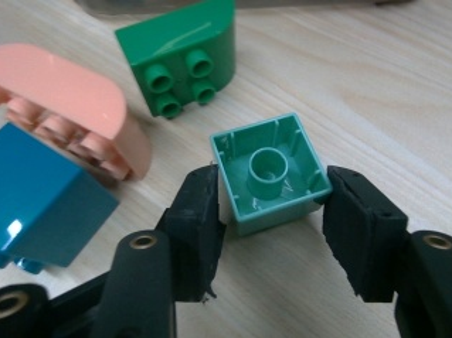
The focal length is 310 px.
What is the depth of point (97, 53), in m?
0.149
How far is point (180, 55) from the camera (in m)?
0.113
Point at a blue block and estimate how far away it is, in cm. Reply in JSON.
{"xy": [31, 197], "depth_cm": 8.5}
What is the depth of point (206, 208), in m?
0.073
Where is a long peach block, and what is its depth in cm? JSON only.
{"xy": [63, 99], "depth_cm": 9.9}
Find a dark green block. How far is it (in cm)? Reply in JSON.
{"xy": [179, 58], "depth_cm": 11.3}
